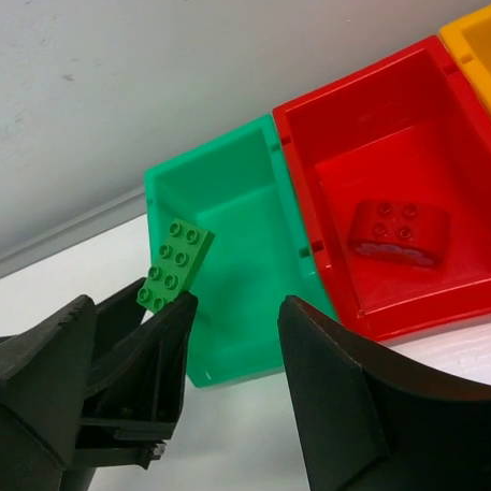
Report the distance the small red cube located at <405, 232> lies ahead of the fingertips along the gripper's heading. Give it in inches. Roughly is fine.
4 in.
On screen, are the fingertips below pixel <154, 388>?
No.
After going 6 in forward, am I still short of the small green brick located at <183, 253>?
No.
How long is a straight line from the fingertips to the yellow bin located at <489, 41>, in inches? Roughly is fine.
11 in.
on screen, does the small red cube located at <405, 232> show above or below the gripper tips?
Above.
